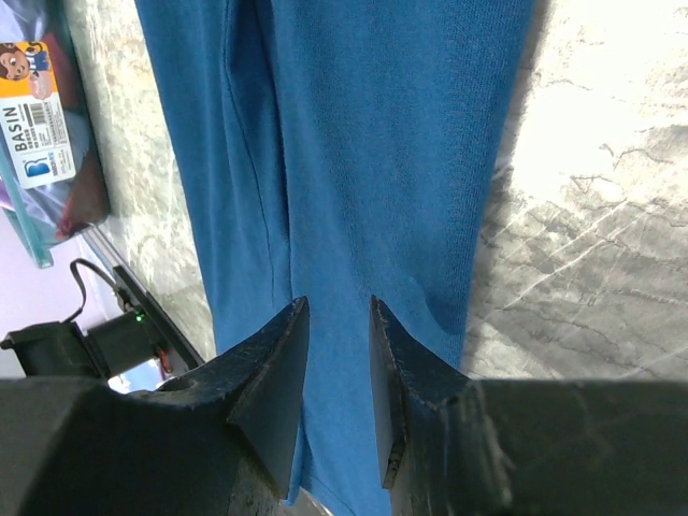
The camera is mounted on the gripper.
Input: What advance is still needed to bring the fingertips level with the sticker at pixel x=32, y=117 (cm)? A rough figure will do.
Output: 24 cm
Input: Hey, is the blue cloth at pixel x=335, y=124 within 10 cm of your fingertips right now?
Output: Yes
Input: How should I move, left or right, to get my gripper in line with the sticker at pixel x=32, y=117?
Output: Left
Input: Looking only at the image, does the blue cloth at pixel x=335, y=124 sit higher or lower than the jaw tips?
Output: Higher
